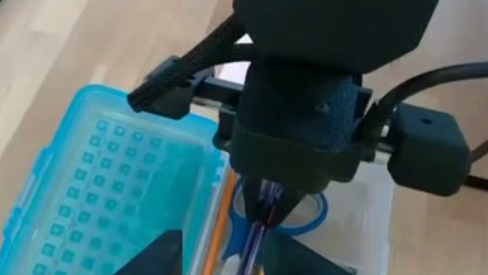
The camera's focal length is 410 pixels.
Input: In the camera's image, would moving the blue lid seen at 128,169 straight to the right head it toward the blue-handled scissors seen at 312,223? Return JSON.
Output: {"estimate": "yes"}
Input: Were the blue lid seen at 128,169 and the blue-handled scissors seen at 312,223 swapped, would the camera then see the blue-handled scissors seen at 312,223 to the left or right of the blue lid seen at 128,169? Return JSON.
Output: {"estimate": "left"}
